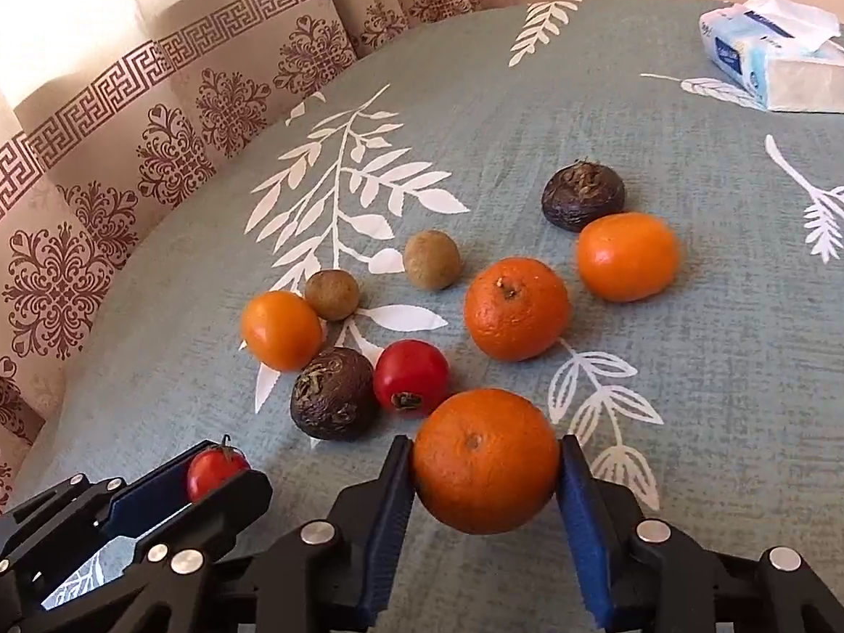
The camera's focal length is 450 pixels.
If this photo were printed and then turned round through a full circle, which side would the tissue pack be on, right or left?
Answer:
Right.
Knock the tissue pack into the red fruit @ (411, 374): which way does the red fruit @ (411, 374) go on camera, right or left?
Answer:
Left.
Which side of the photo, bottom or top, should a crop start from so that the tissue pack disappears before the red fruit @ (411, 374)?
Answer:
Top.
